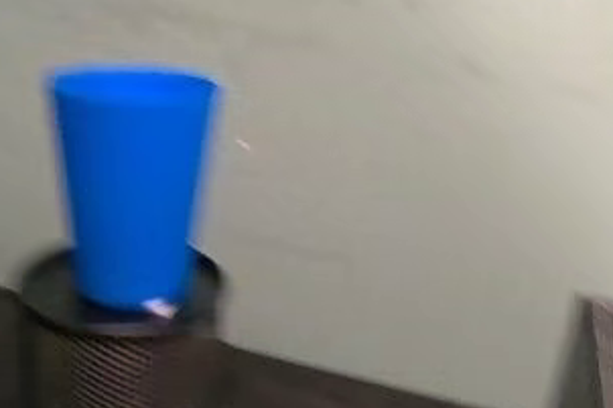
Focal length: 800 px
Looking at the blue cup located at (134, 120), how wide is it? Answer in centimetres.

About 4.7 centimetres

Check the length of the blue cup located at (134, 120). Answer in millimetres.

About 96 millimetres

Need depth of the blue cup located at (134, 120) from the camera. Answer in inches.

About 10.4 inches

